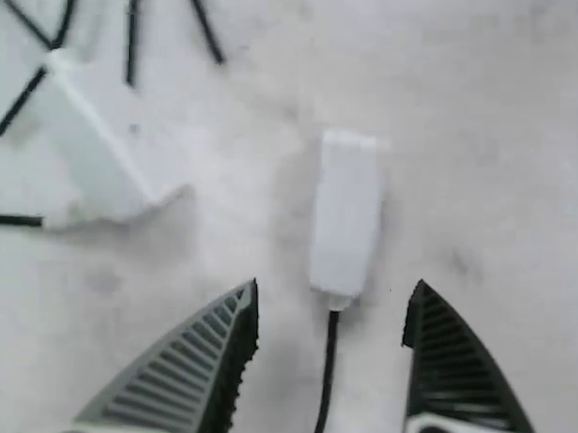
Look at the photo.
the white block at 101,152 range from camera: 144 mm.
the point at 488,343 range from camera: 148 mm.
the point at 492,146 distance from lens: 140 mm.
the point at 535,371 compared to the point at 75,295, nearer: The point at 535,371.
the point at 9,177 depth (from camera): 185 mm.
